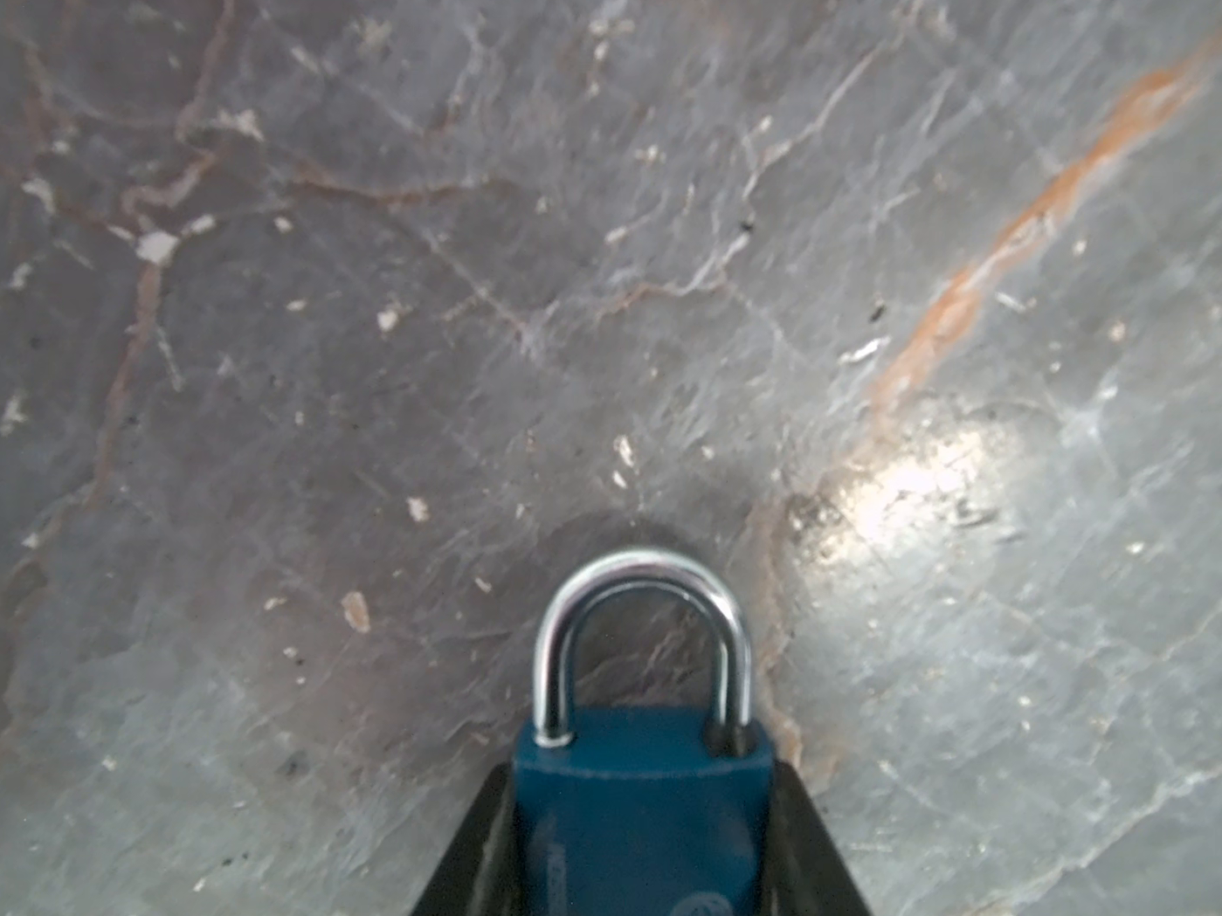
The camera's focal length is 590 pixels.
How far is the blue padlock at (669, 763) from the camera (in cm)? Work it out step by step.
Physical size ≈ 3.5 cm
Edge pixels: (514, 763), (773, 763)
Size in the image = 773 - 514 = 259 px
Distance from the camera = focal length × physical size / size in the image = 590 × 3.5 / 259 = 8.0 cm
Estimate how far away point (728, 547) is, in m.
0.088
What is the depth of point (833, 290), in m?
0.080
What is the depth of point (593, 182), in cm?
7.7
